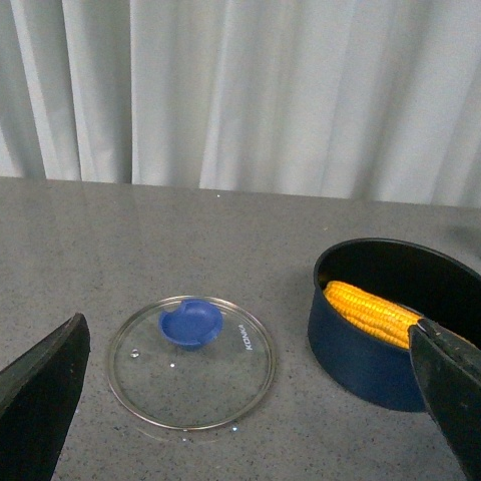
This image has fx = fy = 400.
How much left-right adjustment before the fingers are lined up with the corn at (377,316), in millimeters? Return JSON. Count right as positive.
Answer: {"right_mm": 150}
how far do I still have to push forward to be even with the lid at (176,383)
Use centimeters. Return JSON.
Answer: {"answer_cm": 18.6}
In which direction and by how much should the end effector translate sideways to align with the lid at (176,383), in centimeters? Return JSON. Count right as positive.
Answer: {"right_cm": -3.9}
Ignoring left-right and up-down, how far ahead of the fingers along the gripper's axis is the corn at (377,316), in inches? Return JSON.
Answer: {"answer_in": 8.4}
